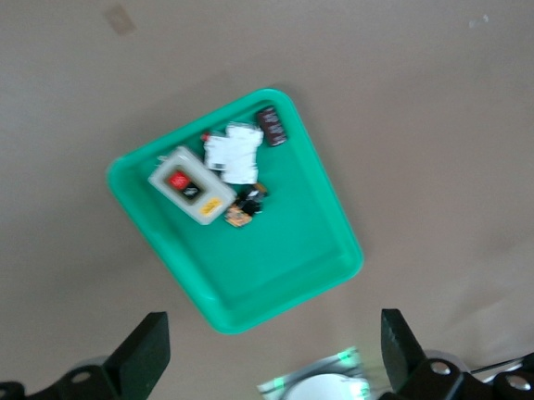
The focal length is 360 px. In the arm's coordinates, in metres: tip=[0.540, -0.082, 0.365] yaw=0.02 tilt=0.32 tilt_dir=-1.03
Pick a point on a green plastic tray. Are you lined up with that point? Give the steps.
Green plastic tray: at (246, 274)
Going straight down, the gripper lands at: (249, 141)
Offset right in the picture: about -0.021 m
Offset up in the picture: about -0.226 m
Picture right, in the arm's axes = (cos(yaw), sin(yaw)) = (cos(0.02), sin(0.02)) = (1.000, 0.020)
Picture up, in the arm's axes = (-sin(yaw), cos(yaw)) = (-0.020, 1.000)
Move = offset right * picture right + offset up * picture up = -0.021 * (1.000, 0.020) + (-0.226) * (-0.020, 1.000) = (-0.016, -0.226) m
New position = tip + move = (0.540, -0.082) + (-0.016, -0.226) = (0.524, -0.308) m
Distance to move = sqrt((-0.016)^2 + (-0.226)^2) = 0.227 m
Lined up (within 0.02 m)? 0.227 >= 0.02, so no
